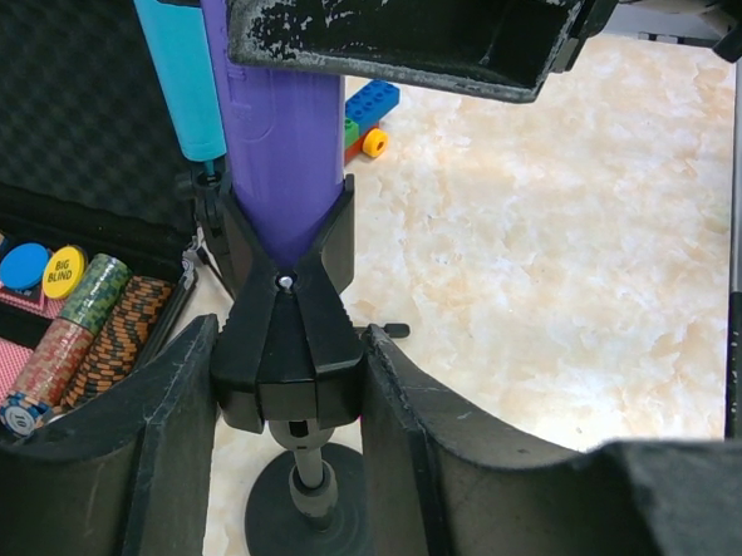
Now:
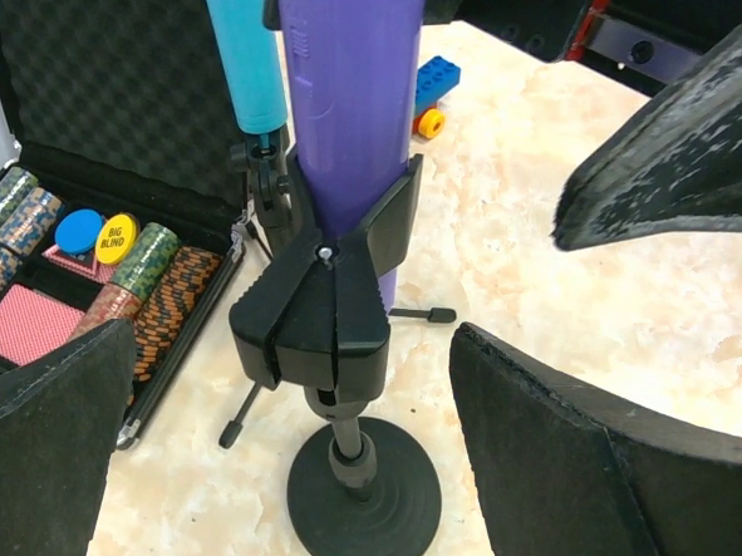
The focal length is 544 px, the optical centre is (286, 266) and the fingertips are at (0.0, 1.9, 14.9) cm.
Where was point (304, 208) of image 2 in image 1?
[250, 240]
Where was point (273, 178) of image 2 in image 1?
[219, 206]
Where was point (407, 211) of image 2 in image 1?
[350, 233]
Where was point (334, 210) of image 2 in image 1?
[281, 238]
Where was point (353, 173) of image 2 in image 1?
[291, 202]
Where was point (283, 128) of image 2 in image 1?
[226, 155]
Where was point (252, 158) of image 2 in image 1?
[198, 186]
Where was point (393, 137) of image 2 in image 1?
[327, 166]
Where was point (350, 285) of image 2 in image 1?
[315, 308]
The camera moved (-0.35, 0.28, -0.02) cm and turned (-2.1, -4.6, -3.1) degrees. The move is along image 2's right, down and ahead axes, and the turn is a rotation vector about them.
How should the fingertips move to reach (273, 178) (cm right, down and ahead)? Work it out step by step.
Match in image 1: (219, 206)
Lens distortion: small
Corrected for the turn = (219, 206) rotated by (2.1, 4.6, 3.1) degrees = (267, 184)
Disparity in x = 267 − 273 = -6 px, too small to triangulate
Depth ≈ 31.0 cm
Right of the camera = (x − centre x) × depth ÷ focal length = (273 − 286) × 31.0 ÷ 544 = -0.7 cm
Down from the camera = (y − centre y) × depth ÷ focal length = (178 − 266) × 31.0 ÷ 544 = -5.0 cm
Offset = (right, down, depth) − fingertips = (-0.7, -5.0, 31.0) − (0.0, 1.9, 14.9) = (-0.7, -6.9, 16.1) cm
Would the fingertips close on that exact spot? no
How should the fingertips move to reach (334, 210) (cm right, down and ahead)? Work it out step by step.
Match in image 1: (281, 238)
Lens distortion: small
Corrected for the turn = (281, 238) rotated by (2.1, 4.6, 3.1) degrees = (327, 219)
Disparity in y = 219 − 210 = 9 px, too small to triangulate
Depth ≈ 16.6 cm
Right of the camera = (x − centre x) × depth ÷ focal length = (334 − 286) × 16.6 ÷ 544 = 1.5 cm
Down from the camera = (y − centre y) × depth ÷ focal length = (210 − 266) × 16.6 ÷ 544 = -1.7 cm
Offset = (right, down, depth) − fingertips = (1.5, -1.7, 16.6) − (0.0, 1.9, 14.9) = (1.5, -3.6, 1.7) cm
Would the fingertips close on that exact spot? no
